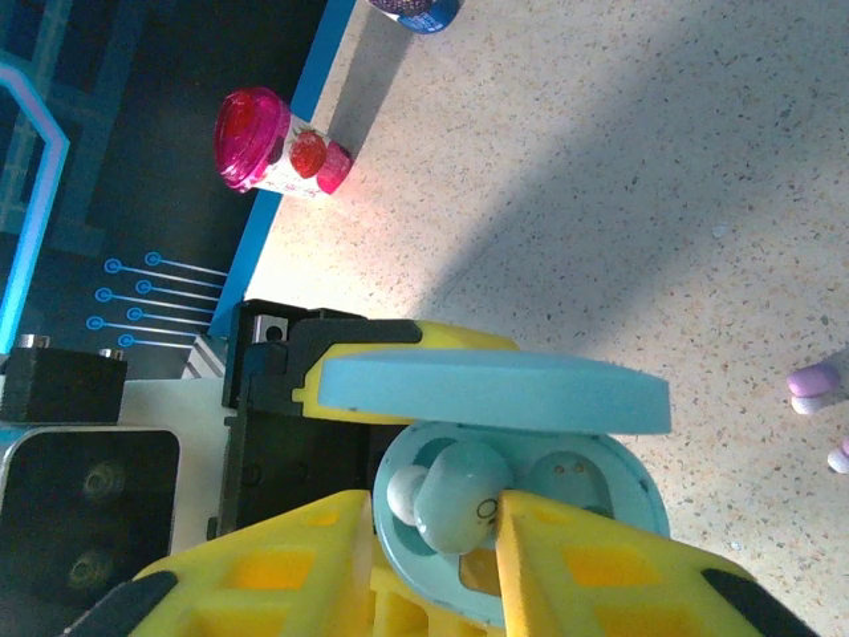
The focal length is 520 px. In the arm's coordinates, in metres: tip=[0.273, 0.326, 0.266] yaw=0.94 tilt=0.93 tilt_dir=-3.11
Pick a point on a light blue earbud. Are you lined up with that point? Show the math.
Light blue earbud: pixel (458, 498)
Where the gripper would land, going straight down: (434, 516)
Offset right in the picture ~ 0.006 m
Offset up in the picture ~ 0.004 m
Picture right, in the arm's axes = (cos(yaw), sin(yaw)) = (cos(0.94), sin(0.94)) = (0.590, 0.808)
Picture up, in the arm's axes = (-sin(yaw), cos(yaw)) = (-0.808, 0.590)
Move = offset right * picture right + offset up * picture up = 0.006 * (0.590, 0.808) + 0.004 * (-0.808, 0.590) = (0.000, 0.007) m
Target = tip + move = (0.273, 0.326) + (0.000, 0.007) = (0.273, 0.333) m
Length of the move = sqrt(0.000**2 + 0.007**2) = 0.007 m
Lined up (within 0.02 m)? 0.007 < 0.02, so yes
